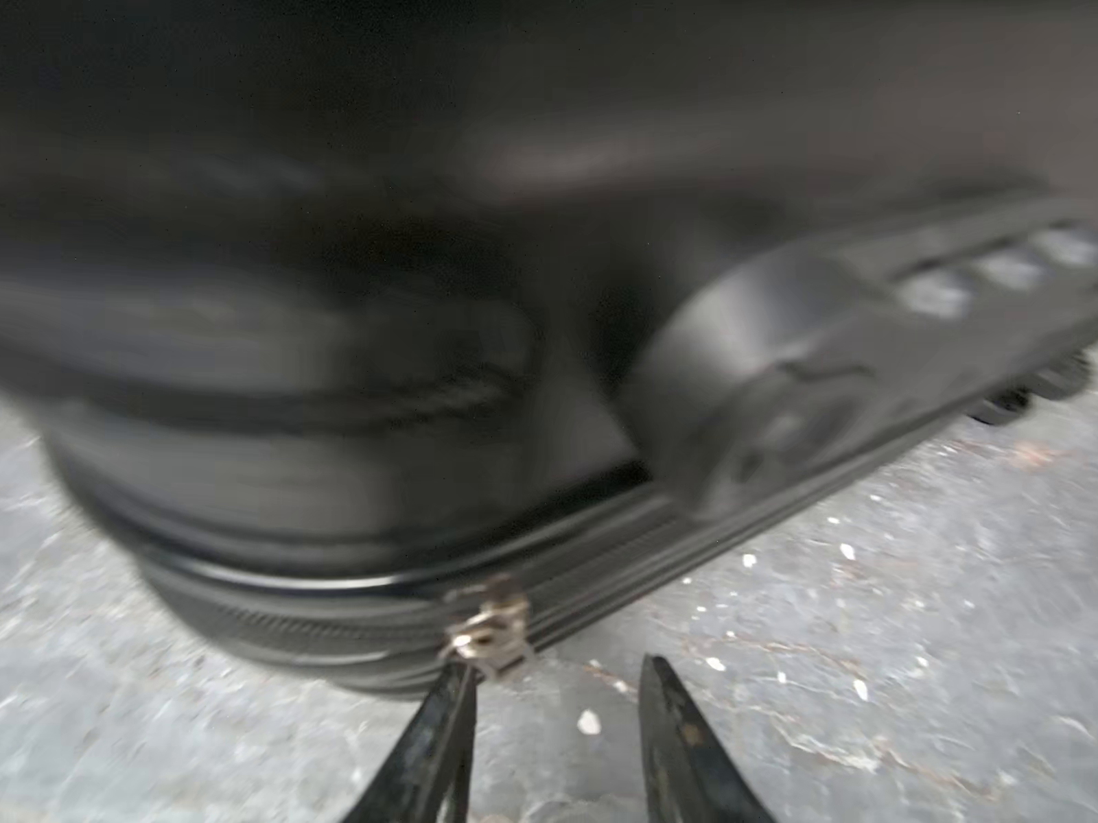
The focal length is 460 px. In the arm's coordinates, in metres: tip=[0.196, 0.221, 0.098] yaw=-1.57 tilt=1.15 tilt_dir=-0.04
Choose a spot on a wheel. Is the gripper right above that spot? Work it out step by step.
Wheel: at (1061, 381)
Going straight down, the gripper lands at: (547, 733)
Offset right in the image ≈ 0.319 m
Offset up in the image ≈ 0.180 m
Image right, in the arm's axes = (cos(yaw), sin(yaw)) = (cos(-1.57), sin(-1.57)) = (0.001, -1.000)
Image up, in the arm's axes = (-sin(yaw), cos(yaw)) = (1.000, 0.001)
Move = offset right * image right + offset up * image up = 0.319 * (0.001, -1.000) + 0.180 * (1.000, 0.001) = (0.180, -0.319) m
Goal = tip + move = (0.196, 0.221) + (0.180, -0.319) = (0.376, -0.098) m
Distance to move = sqrt(0.180^2 + (-0.319)^2) = 0.366 m
Lined up (within 0.02 m)? 0.366 >= 0.02, so no
